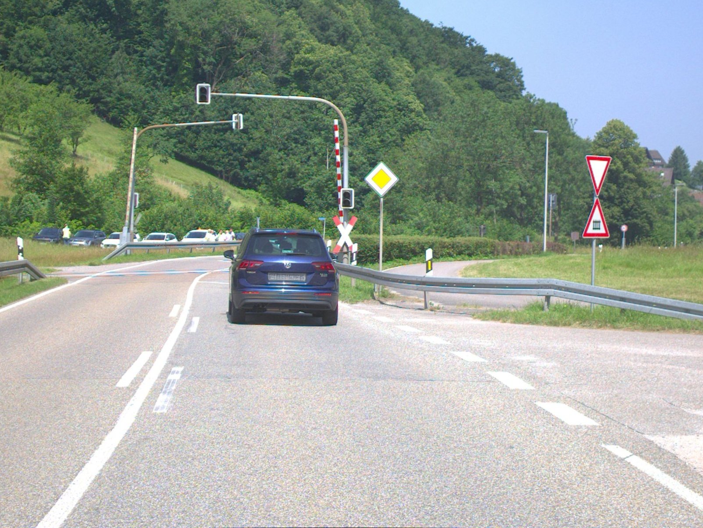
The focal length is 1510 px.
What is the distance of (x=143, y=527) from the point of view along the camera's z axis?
7.90 metres

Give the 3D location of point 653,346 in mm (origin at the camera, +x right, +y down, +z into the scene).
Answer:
(4379, 1191, 21947)

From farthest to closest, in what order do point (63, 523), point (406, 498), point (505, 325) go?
point (505, 325)
point (406, 498)
point (63, 523)

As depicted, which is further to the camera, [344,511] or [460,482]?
[460,482]

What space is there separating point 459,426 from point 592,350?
9.05 meters

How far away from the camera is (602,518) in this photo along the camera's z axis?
8.35 m

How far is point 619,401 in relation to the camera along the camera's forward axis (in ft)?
48.0

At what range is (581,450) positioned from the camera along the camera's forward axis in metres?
11.0

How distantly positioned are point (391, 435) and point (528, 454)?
55.1 inches

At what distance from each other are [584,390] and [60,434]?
20.0 ft

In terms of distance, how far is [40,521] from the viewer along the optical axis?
318 inches

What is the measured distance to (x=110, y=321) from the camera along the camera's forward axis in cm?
2460

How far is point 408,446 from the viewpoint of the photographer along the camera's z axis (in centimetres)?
1116

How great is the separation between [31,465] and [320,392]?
5.23 metres

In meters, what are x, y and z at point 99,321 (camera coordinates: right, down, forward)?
(-4.10, 0.93, 24.50)

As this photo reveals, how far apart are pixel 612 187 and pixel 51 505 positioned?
20.5 meters

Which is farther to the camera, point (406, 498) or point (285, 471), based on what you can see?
point (285, 471)

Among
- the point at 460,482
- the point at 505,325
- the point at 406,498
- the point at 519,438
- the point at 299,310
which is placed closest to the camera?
the point at 406,498

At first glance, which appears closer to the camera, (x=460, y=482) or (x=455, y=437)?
(x=460, y=482)

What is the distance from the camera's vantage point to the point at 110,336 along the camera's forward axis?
21598 mm

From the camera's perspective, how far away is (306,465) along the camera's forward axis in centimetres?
1007

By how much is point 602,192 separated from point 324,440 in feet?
55.4

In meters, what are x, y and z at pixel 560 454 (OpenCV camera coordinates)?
(1.50, 1.36, 10.85)
